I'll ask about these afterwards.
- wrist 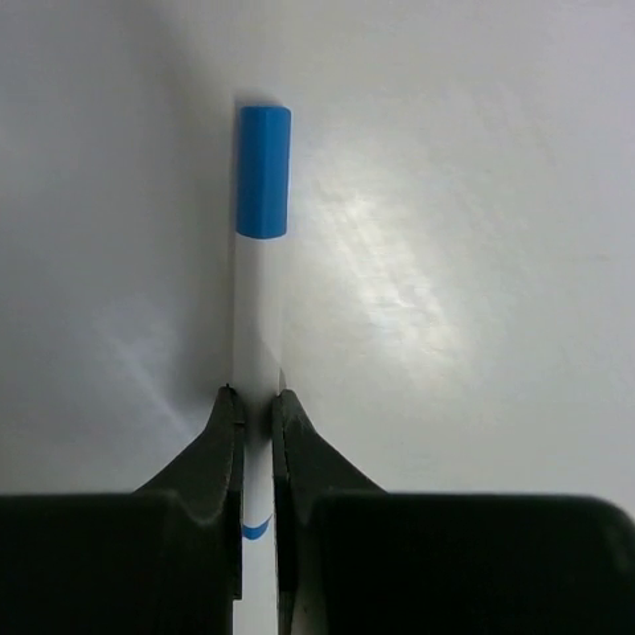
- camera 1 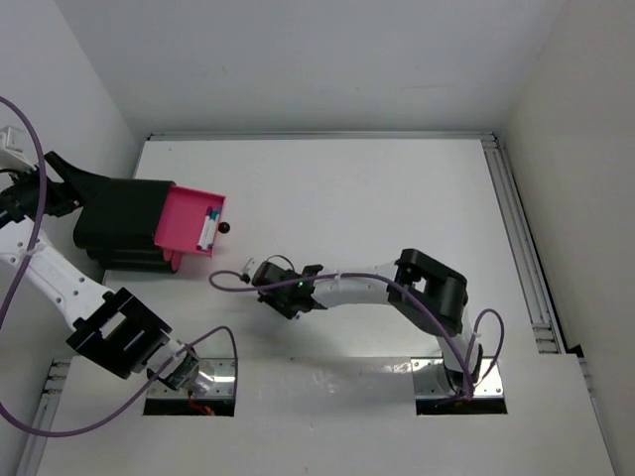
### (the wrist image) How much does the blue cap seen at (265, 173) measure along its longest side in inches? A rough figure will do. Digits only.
1

